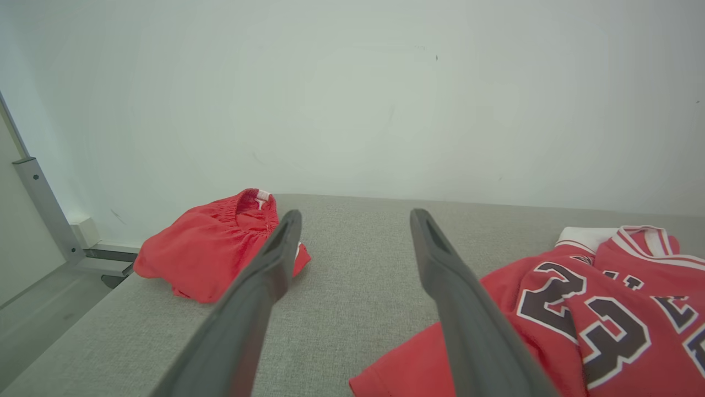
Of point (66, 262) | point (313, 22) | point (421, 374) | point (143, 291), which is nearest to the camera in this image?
point (421, 374)

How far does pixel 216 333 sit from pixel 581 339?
23.1 cm

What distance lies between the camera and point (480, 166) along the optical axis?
1.993 feet

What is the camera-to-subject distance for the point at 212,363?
54mm

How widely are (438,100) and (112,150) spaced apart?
2.662ft

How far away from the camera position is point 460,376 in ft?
0.209

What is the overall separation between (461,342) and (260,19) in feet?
2.148

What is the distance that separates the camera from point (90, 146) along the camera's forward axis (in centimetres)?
65.3

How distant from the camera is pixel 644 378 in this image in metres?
0.160

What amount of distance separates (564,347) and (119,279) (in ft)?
3.124

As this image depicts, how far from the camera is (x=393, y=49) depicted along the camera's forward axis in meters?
0.525

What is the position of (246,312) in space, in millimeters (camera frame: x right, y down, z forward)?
(-28, 26, 67)

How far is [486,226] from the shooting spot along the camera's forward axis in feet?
1.268

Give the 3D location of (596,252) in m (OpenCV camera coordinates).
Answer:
(0.262, 0.046, 0.283)

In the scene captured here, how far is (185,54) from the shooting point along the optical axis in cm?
55.4

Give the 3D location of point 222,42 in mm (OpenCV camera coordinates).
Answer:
(-278, -351, 540)

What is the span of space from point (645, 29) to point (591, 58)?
111 mm

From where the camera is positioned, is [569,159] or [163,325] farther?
[569,159]

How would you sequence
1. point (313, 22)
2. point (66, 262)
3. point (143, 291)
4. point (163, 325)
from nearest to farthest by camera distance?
point (163, 325)
point (143, 291)
point (313, 22)
point (66, 262)

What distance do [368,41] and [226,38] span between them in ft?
0.968

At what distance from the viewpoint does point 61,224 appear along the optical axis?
25.91 inches

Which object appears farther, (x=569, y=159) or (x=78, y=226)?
(x=78, y=226)

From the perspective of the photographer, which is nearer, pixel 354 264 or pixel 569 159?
pixel 354 264
